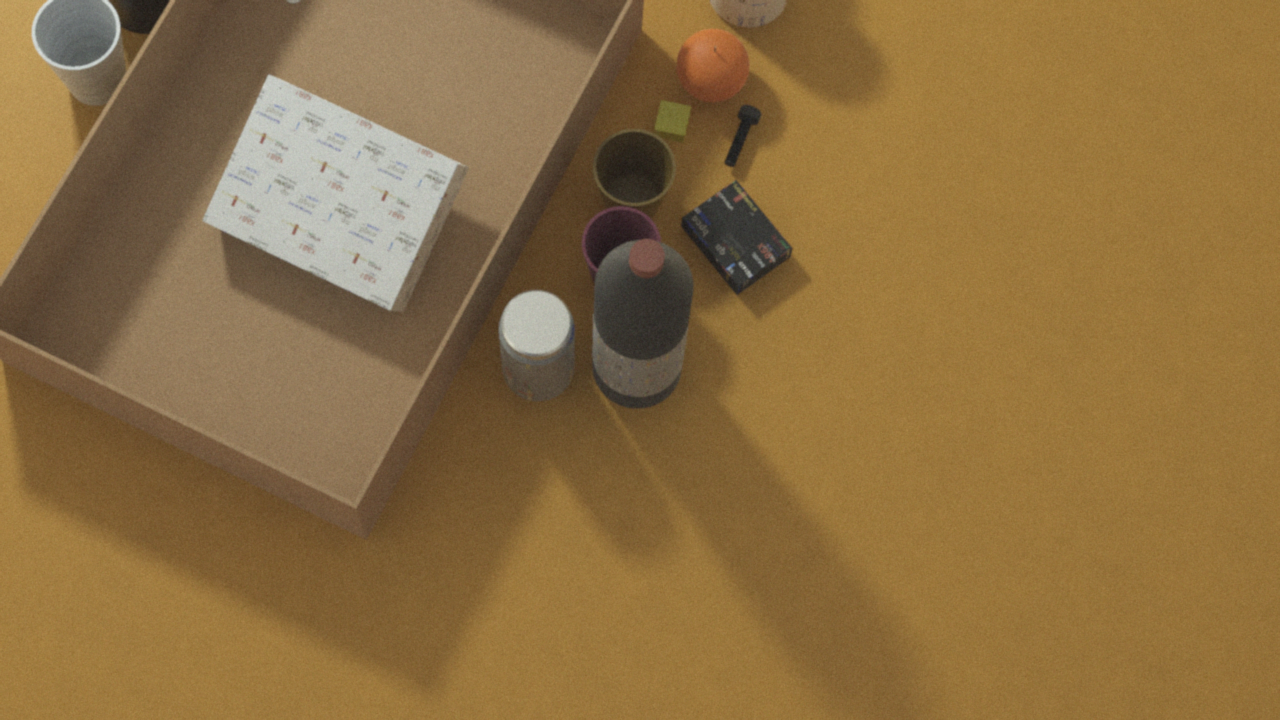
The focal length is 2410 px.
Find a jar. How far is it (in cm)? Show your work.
Location: (537, 345)
Edges: (500, 345), (574, 345)
Apparent size = 574 - 500 = 74 px
True size: about 6.9 cm
Distance = focal length * true size / apparent size = 2410 * 6.9 / 74 = 224.7 cm
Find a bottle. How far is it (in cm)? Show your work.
Location: (640, 322)
Edges: (594, 321), (687, 326)
Apparent size = sqrt((687 - 594)^2 + (326 - 321)^2) = 93 px
True size: about 8.3 cm
Distance = focal length * true size / apparent size = 2410 * 8.3 / 93 = 215.1 cm
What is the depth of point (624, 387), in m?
2.294
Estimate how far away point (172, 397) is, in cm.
234.0
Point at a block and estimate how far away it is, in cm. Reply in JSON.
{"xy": [672, 121], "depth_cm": 242.9}
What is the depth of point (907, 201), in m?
2.429
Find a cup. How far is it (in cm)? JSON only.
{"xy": [82, 45], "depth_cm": 243.0}
